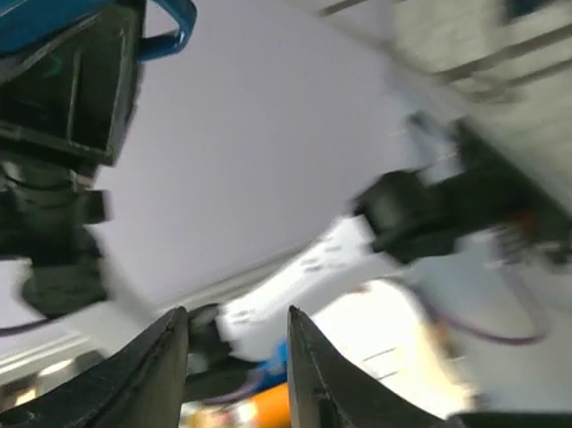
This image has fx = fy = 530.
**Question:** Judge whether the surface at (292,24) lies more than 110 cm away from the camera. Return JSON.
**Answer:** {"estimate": false}

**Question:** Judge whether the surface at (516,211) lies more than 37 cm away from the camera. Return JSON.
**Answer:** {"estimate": true}

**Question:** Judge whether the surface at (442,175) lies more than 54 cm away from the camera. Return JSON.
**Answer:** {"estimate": true}

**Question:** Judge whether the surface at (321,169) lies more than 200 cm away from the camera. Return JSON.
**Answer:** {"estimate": false}

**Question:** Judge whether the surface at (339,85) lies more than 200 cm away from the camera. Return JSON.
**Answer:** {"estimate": false}

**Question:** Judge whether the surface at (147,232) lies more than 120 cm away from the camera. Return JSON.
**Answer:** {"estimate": false}

